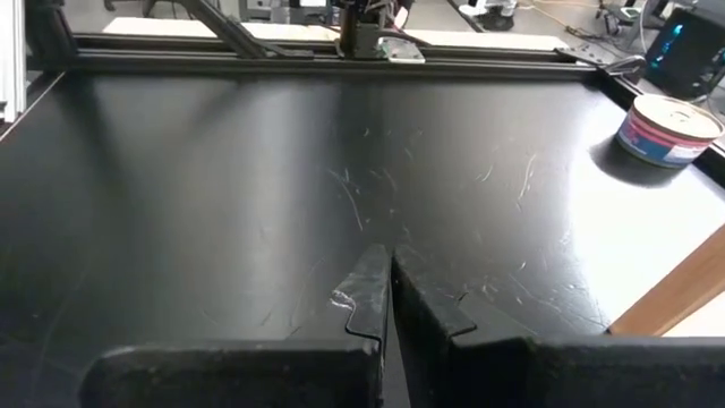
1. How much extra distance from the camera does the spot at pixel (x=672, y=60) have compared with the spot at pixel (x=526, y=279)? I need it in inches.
89.0 inches
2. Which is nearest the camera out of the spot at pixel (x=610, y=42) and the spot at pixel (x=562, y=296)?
the spot at pixel (x=562, y=296)
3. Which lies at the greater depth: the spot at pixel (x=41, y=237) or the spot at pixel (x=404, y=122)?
the spot at pixel (x=404, y=122)
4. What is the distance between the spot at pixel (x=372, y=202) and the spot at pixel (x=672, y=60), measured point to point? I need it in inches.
127.8 inches
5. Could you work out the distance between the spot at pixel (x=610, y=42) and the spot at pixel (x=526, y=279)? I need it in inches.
149.4 inches
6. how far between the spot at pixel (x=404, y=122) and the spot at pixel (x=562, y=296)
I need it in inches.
9.3 inches
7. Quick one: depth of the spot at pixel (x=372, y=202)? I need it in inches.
12.4 inches
